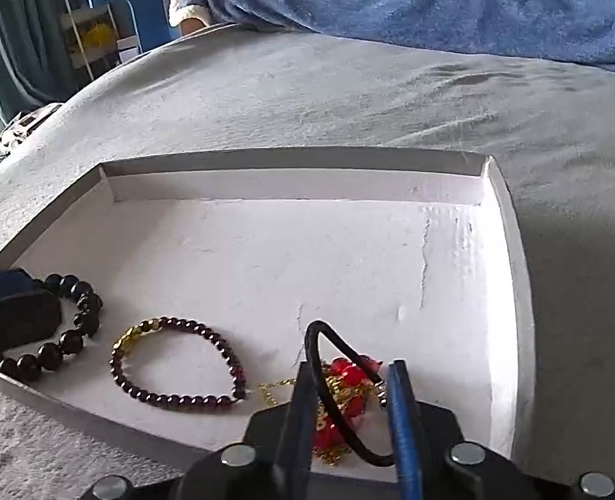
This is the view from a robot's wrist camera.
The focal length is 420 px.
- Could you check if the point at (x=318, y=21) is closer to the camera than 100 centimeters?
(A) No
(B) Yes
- B
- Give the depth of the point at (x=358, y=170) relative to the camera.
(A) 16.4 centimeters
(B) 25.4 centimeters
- B
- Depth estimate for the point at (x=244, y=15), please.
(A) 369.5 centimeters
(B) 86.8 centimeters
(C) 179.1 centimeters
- B
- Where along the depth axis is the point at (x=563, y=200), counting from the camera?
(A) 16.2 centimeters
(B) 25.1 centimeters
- B
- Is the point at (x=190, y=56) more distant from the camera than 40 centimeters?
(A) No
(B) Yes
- B
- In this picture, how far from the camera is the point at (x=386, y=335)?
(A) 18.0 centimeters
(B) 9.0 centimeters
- A
